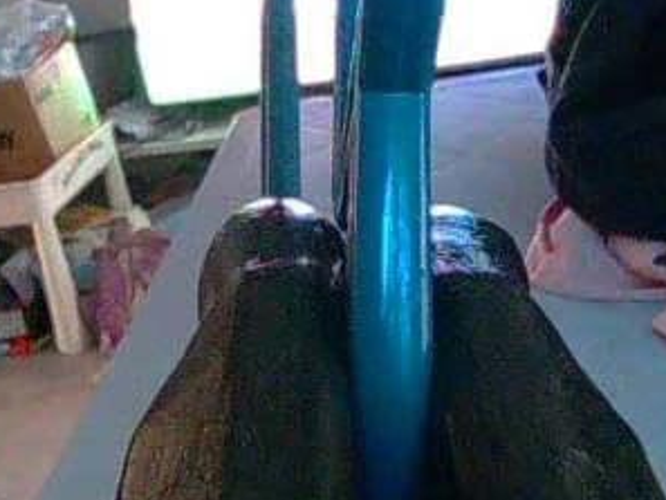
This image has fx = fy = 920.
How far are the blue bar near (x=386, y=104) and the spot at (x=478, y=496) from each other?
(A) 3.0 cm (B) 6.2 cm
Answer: A
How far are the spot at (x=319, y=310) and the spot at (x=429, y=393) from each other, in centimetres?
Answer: 1.1 cm.
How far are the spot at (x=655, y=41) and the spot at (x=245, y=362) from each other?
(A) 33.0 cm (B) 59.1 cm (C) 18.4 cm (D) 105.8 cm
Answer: A
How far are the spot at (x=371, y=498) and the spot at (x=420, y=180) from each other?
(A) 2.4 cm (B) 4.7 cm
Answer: A
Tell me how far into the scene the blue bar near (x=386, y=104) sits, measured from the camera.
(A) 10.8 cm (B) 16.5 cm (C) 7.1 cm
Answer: C
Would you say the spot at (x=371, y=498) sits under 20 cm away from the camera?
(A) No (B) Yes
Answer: B
